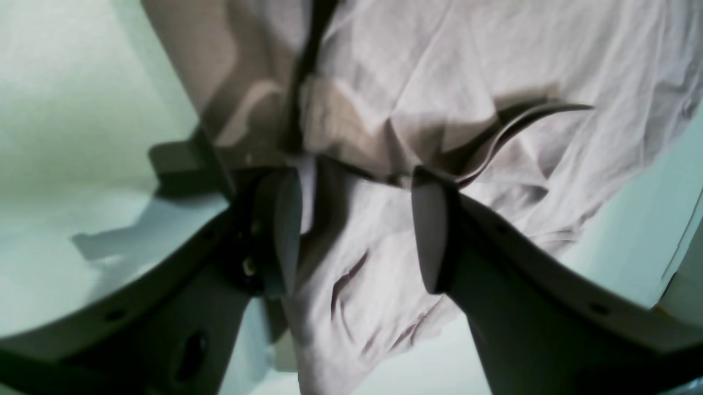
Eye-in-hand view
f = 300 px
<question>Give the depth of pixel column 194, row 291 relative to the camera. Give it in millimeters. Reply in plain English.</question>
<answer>The depth of pixel column 194, row 291 is 65 millimeters.</answer>
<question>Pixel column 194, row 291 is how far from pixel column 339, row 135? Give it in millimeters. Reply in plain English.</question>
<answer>As the crow flies, pixel column 339, row 135 to pixel column 194, row 291 is 74 millimeters.</answer>
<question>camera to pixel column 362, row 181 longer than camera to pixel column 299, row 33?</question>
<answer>Yes.</answer>
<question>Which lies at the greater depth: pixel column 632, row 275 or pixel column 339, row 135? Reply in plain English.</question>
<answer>Seen from the camera, of pixel column 632, row 275 and pixel column 339, row 135 the further one is pixel column 632, row 275.</answer>
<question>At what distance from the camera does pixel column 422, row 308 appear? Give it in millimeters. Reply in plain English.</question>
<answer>The camera is separated from pixel column 422, row 308 by 206 millimeters.</answer>
